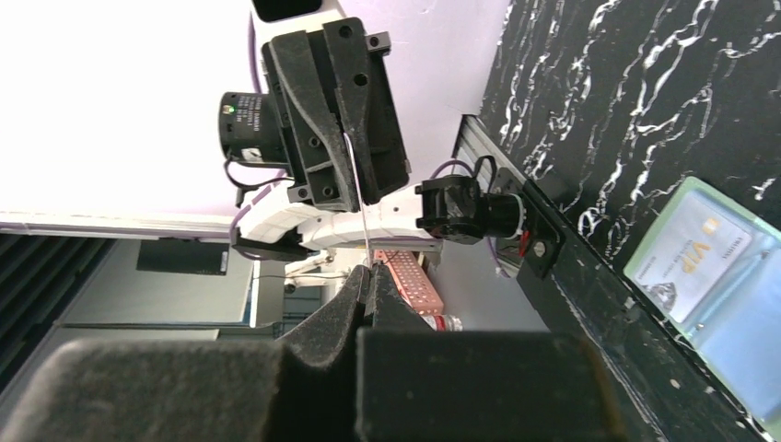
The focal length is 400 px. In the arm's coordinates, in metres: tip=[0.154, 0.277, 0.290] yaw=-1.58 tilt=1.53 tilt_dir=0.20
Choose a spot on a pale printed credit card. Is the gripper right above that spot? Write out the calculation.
Pale printed credit card: at (701, 241)
Spot straight below the gripper: right of the picture
Offset right in the picture ≈ -0.073 m
Offset up in the picture ≈ 0.069 m
Picture right, in the arm's axes = (cos(yaw), sin(yaw)) = (cos(-1.58), sin(-1.58)) = (-0.009, -1.000)
Picture up, in the arm's axes = (-sin(yaw), cos(yaw)) = (1.000, -0.009)
Move = offset right · picture right + offset up · picture up = -0.073 · (-0.009, -1.000) + 0.069 · (1.000, -0.009) = (0.070, 0.072) m
Target = tip + move = (0.154, 0.277) + (0.070, 0.072) = (0.224, 0.349) m
Length of the move = √(0.070² + 0.072²) = 0.100 m
Lined up (within 0.02 m)? 0.100 ≥ 0.02, so no
